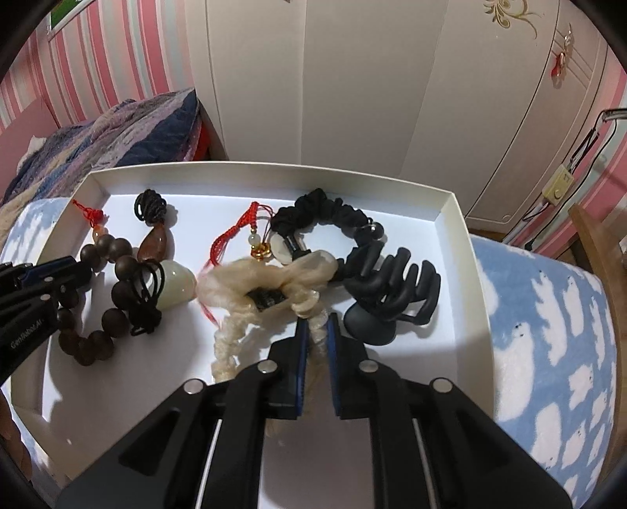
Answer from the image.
[request] Depth comparison between the point at (146, 278) and the point at (462, 175): which is farther?
[reply] point at (462, 175)
[request] How much distance separates the camera from the point at (502, 323) in centimetres?
[reply] 13.5
[request] Figure out whether the point at (127, 157) or the point at (307, 234) is nearer the camera.
[reply] point at (307, 234)
